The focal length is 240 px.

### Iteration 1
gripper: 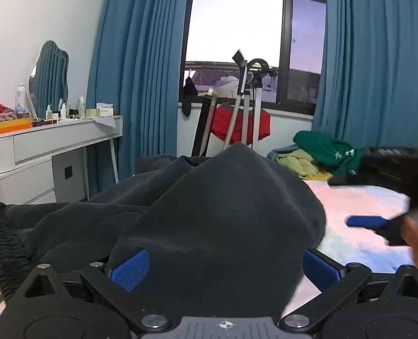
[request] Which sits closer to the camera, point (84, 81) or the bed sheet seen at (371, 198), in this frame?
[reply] The bed sheet seen at (371, 198)
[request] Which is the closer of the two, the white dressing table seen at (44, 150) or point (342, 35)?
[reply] The white dressing table seen at (44, 150)

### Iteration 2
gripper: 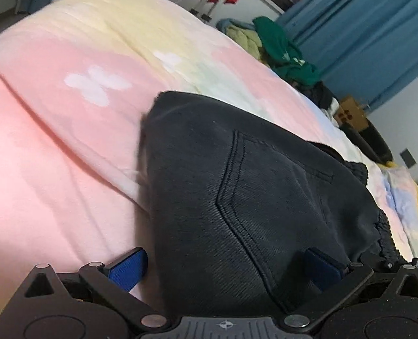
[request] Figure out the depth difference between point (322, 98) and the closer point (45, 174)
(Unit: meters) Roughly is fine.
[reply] 1.3 m
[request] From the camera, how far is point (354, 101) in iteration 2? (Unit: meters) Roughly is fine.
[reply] 1.8 m
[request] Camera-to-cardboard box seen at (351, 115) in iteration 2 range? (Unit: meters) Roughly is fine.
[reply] 1.8 m
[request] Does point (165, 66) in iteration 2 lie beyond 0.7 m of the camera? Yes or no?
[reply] No
